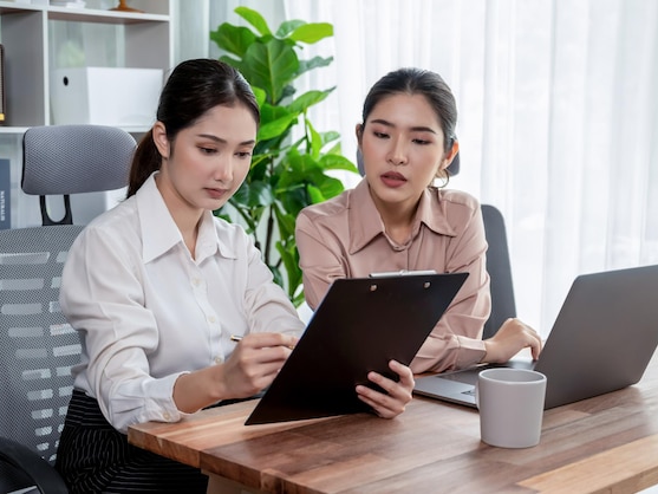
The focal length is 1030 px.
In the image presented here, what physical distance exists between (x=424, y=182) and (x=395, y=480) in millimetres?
947

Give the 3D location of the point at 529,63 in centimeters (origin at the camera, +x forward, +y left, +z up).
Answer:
(331, -65, 59)

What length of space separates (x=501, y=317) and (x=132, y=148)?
96 centimetres

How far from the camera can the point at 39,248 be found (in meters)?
2.05

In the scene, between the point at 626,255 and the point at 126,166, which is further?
the point at 626,255

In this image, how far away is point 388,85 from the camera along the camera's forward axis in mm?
2120

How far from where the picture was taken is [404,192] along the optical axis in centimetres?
206

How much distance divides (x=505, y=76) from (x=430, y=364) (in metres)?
1.77

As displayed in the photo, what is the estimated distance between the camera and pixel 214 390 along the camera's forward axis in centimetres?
149

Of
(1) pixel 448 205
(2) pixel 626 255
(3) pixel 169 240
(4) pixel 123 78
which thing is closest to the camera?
(3) pixel 169 240

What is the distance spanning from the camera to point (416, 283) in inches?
56.3

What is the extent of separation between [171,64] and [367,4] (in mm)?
796

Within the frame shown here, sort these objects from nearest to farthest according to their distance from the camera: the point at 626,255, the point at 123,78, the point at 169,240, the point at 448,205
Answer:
the point at 169,240 → the point at 448,205 → the point at 626,255 → the point at 123,78

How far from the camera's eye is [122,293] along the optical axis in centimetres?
170

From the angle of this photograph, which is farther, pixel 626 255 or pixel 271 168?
pixel 271 168

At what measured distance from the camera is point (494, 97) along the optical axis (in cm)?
341

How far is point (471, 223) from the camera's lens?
2.19m

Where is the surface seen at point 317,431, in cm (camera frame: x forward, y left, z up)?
(145, 2, -26)

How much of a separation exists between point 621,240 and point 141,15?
6.33ft

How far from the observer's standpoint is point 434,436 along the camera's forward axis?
56.6 inches

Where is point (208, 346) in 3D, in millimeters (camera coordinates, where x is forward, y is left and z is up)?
(1847, 216, -179)

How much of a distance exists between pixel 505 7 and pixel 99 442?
7.14 feet

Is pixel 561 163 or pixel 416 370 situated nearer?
pixel 416 370
